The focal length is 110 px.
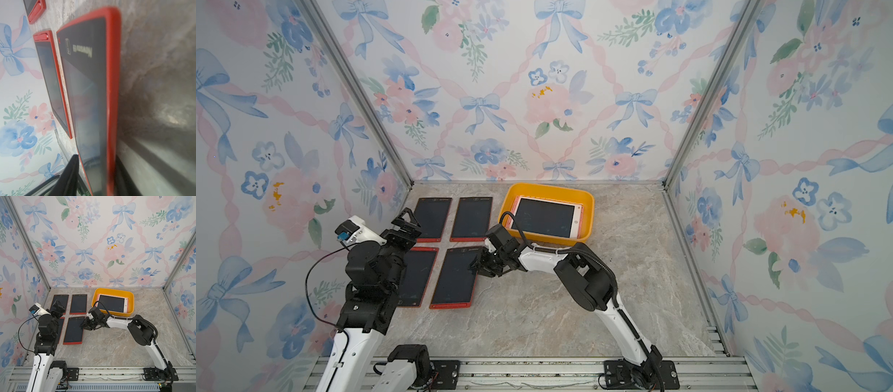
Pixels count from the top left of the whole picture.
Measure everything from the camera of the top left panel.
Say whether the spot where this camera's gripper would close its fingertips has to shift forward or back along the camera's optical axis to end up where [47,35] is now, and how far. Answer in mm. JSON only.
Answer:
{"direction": "forward", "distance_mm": 104}

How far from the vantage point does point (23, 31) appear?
0.349 metres

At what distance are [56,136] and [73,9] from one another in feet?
1.787

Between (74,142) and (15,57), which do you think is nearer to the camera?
(74,142)

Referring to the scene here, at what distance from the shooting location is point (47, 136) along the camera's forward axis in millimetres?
526

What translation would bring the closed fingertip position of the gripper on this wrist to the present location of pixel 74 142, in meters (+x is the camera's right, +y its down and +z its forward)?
(-0.059, 0.052, 0.176)

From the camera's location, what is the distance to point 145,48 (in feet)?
0.193

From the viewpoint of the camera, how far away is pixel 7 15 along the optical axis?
1.025ft

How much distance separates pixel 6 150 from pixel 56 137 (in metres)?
0.194

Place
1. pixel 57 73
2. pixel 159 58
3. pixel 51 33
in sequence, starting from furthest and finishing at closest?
pixel 57 73 → pixel 51 33 → pixel 159 58

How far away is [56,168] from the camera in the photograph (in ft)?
2.079

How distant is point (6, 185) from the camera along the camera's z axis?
19.16 inches

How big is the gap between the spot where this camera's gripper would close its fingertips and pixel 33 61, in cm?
41.6

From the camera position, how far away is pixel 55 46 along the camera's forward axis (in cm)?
19.7

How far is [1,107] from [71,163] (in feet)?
1.422

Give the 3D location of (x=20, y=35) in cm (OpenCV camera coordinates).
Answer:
(-24.6, -18.4, 34.6)

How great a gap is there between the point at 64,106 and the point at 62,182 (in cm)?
18.0

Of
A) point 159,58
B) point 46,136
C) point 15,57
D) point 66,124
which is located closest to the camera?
point 159,58

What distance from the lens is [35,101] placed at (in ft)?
1.442

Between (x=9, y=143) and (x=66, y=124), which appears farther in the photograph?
(x=9, y=143)

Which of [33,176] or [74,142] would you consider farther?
[33,176]

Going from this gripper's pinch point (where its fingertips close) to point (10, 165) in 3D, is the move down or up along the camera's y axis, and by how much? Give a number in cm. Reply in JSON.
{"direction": "down", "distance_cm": 21.6}

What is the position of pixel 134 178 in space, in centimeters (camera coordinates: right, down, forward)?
(3.4, 7.1, 10.4)

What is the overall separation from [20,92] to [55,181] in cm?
48.2

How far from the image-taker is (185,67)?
4.8 centimetres

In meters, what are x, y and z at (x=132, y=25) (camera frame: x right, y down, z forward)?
(0.019, -0.037, 0.061)

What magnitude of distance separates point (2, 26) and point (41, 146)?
461mm
